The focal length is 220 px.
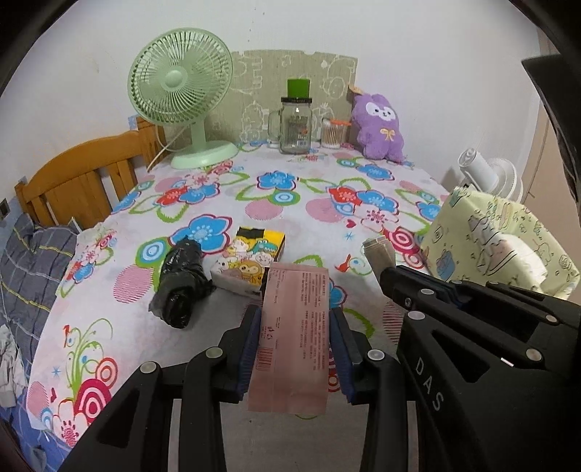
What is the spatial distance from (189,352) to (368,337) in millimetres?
150

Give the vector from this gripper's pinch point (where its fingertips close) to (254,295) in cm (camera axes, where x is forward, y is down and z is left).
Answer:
(6.3, 0.2, 3.4)

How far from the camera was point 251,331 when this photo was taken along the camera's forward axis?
0.10 m

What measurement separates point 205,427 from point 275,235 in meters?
0.20

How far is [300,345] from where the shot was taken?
108 millimetres

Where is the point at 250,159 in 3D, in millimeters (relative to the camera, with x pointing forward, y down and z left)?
(467, -212, 95)

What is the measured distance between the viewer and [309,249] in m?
0.25

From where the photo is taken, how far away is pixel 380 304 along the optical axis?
0.20 m

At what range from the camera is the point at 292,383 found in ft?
0.32

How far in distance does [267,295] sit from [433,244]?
196 millimetres

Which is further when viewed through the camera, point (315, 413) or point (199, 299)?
point (199, 299)

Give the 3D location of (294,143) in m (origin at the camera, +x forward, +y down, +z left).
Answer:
(0.474, -0.254, -0.004)

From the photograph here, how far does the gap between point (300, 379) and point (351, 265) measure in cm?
15.7

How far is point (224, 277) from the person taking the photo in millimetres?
187

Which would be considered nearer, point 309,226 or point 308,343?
point 308,343

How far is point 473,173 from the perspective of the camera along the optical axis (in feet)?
1.76

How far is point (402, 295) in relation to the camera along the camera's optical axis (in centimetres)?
10.8

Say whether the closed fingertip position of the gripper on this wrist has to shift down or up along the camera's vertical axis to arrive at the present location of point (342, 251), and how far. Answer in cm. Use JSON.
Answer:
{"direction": "up", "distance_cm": 3.7}

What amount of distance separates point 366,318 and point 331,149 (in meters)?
0.49

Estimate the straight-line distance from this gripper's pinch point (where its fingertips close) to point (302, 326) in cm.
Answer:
1.7

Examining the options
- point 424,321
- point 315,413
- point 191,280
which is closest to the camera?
point 424,321

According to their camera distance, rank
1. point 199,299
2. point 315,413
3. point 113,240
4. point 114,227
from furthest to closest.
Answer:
point 114,227, point 113,240, point 199,299, point 315,413

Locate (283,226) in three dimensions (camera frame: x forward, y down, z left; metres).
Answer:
(0.282, -0.035, 0.012)

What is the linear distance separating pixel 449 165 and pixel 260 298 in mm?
908

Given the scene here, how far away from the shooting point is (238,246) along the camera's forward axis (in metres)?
0.21

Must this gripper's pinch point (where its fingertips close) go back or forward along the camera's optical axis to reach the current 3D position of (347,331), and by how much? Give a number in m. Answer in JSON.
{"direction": "back", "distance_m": 0.036}

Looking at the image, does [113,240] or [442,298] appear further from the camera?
[113,240]
